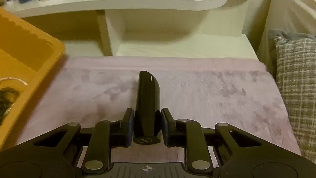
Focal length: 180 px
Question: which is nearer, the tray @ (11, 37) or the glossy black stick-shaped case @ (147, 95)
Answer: the glossy black stick-shaped case

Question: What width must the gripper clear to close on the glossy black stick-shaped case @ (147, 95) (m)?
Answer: It measures about 0.018 metres.

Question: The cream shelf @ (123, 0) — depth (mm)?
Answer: Somewhere near 205 millimetres.

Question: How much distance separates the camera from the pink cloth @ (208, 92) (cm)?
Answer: It's 20.9 centimetres away.

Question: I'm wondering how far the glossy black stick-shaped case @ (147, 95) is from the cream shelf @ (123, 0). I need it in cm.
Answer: Roughly 12.1 centimetres.

